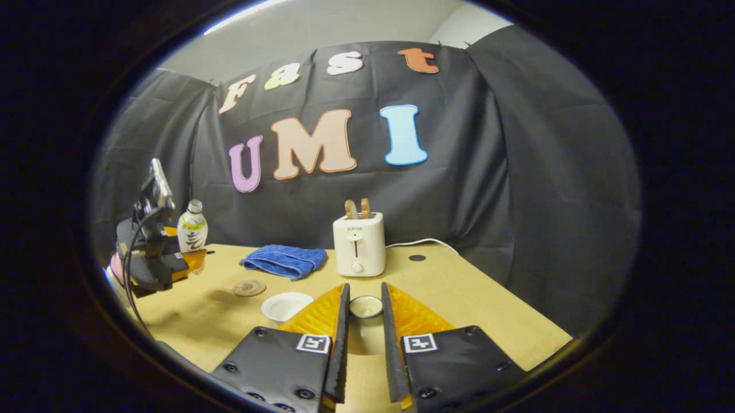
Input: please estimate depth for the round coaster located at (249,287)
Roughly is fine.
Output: Approx. 376mm.
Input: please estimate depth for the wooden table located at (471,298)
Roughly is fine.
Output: Approx. 300mm.
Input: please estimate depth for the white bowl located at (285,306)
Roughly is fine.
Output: Approx. 248mm.
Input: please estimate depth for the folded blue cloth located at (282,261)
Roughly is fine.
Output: Approx. 509mm.
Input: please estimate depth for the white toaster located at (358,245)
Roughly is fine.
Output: Approx. 469mm.
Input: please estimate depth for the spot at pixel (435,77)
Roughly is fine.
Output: Approx. 647mm.
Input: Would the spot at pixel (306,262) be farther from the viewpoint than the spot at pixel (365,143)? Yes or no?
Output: No.
